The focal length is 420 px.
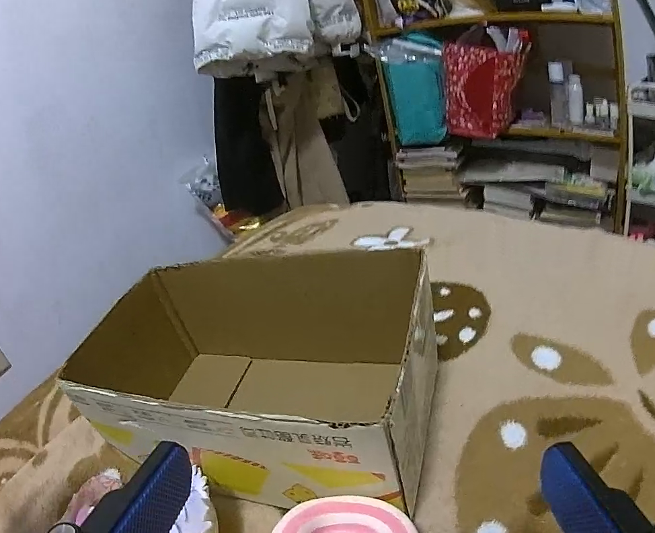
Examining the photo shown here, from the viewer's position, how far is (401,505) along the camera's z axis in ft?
0.651

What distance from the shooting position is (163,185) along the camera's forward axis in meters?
1.301

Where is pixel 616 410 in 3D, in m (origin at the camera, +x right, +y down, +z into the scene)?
(0.209, 0.098, 0.234)

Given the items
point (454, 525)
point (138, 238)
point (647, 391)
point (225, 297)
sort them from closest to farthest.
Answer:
point (454, 525) < point (647, 391) < point (225, 297) < point (138, 238)

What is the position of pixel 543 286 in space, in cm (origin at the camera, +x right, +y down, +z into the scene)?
(21.9, 1.5, 38.3)

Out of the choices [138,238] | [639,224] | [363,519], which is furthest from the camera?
[138,238]

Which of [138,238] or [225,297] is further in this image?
[138,238]

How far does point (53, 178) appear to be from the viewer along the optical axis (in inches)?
40.32

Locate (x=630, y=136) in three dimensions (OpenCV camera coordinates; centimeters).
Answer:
(73.4, -35.6, 79.7)

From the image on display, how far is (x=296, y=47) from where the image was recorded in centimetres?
92.3

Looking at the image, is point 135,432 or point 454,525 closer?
point 454,525

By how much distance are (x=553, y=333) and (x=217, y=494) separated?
12.06 inches

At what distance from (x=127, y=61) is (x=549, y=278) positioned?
133.1 centimetres

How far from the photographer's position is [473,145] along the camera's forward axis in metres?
1.156

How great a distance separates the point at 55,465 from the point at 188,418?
25.9cm

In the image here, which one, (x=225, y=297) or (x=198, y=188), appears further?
(x=198, y=188)

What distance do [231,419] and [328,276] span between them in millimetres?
143

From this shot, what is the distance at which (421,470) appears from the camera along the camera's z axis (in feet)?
0.798

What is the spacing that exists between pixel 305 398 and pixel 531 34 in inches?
41.40

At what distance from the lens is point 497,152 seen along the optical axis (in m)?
1.134

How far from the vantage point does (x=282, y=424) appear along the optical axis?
175 millimetres

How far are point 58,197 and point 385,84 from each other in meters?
1.007

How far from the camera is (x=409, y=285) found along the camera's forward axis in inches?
11.21
